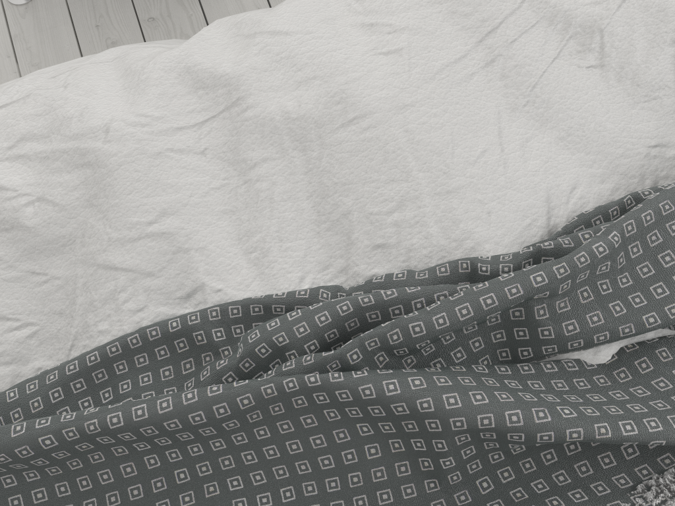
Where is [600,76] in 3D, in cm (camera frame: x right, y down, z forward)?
(30, -20, 66)

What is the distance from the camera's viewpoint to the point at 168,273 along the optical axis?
62cm

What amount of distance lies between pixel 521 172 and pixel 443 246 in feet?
0.39

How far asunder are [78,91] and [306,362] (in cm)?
46

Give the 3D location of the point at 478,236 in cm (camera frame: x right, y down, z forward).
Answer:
(14, -2, 59)

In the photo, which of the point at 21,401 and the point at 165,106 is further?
the point at 165,106

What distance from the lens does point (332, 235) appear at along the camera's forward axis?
628 mm

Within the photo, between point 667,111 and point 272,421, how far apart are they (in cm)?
54

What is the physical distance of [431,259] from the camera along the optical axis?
598 millimetres

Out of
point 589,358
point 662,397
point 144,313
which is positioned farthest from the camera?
point 144,313

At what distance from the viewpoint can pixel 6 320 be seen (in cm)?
65

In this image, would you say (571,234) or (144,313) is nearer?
(571,234)

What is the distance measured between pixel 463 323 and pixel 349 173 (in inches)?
8.3

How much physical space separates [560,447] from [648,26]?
0.47m

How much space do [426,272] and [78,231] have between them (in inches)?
15.4

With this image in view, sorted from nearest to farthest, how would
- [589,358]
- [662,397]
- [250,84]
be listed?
[662,397]
[589,358]
[250,84]

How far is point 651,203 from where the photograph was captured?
0.55m

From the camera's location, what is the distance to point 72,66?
2.51 feet

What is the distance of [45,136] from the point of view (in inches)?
27.6

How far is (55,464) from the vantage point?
1.77ft

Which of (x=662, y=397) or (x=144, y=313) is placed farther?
(x=144, y=313)

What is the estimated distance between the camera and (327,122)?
0.65 meters

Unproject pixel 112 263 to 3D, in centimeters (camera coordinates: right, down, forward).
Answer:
(-24, 1, 63)
